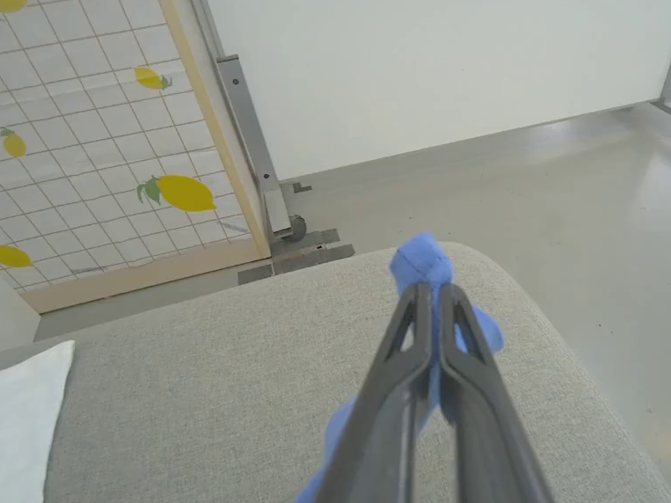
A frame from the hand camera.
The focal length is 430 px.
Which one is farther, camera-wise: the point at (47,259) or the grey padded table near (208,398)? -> The point at (47,259).
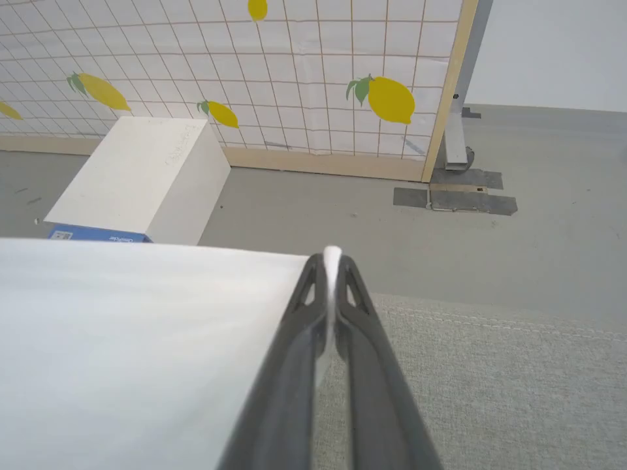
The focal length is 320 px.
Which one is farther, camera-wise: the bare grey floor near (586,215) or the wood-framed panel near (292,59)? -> The bare grey floor.
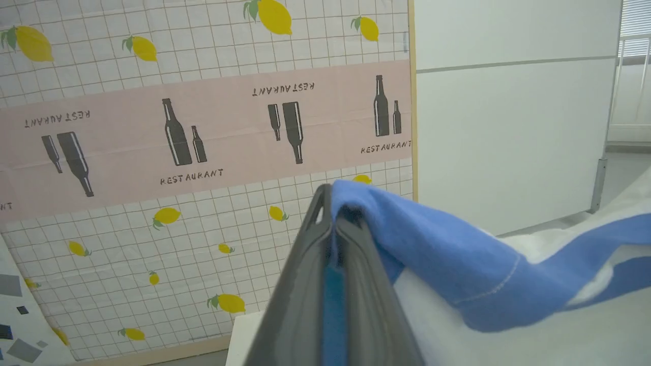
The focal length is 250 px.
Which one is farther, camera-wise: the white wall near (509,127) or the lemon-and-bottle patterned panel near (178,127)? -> The white wall.
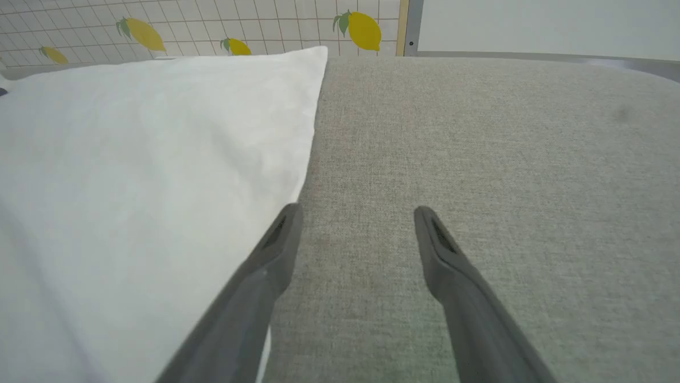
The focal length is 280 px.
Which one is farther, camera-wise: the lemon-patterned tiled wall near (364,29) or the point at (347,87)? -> The lemon-patterned tiled wall near (364,29).
